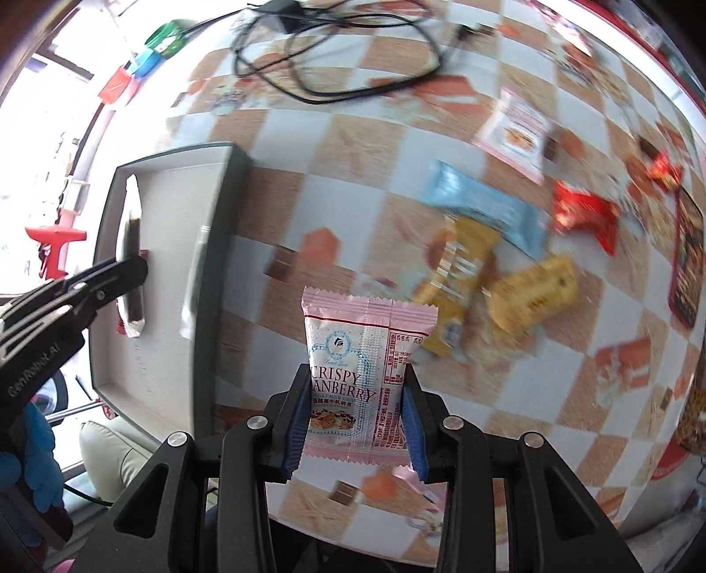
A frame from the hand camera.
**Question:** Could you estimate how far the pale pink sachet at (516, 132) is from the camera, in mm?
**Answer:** Approx. 168 millimetres.

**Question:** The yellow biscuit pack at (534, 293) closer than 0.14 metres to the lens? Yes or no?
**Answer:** No.

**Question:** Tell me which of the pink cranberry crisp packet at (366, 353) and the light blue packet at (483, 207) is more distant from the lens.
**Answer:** The light blue packet.

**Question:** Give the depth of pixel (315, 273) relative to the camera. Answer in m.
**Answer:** Approx. 0.217 metres.

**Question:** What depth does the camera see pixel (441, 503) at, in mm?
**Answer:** Approx. 202 millimetres.

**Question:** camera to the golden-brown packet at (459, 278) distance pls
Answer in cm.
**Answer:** Approx. 18.6 centimetres.

